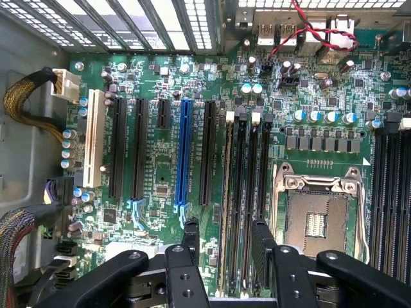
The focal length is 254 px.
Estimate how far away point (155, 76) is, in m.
0.23
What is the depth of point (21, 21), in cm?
18.2
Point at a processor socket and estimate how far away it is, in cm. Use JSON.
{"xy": [318, 218], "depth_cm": 21.2}
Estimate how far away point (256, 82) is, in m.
0.22
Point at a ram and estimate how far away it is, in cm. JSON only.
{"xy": [226, 212], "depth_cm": 21.9}
